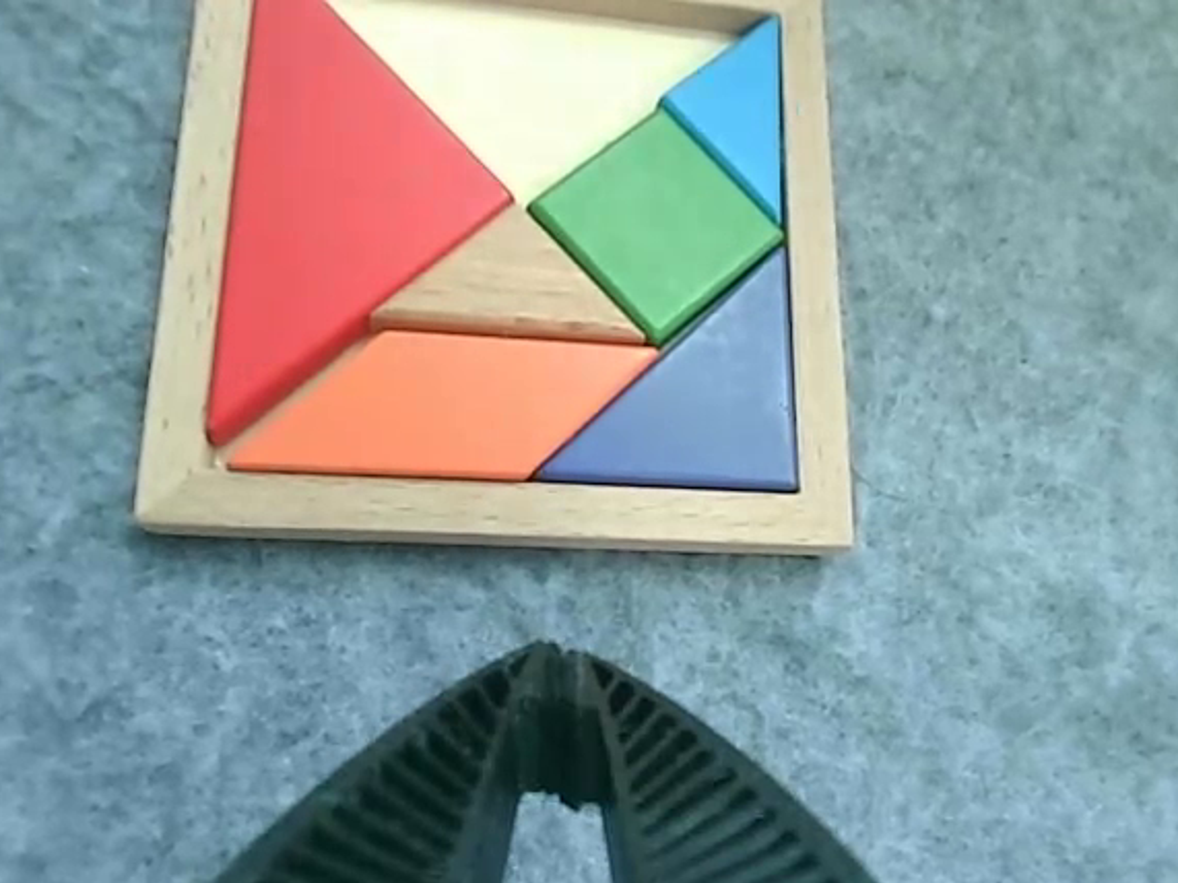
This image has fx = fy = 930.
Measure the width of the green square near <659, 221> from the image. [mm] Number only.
35
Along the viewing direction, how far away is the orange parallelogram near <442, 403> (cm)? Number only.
16.3
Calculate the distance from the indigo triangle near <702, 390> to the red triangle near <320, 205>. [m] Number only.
0.077
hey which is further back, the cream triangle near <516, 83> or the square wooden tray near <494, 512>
cream triangle
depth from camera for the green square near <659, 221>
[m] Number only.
0.178
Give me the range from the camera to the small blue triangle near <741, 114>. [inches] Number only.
7.4
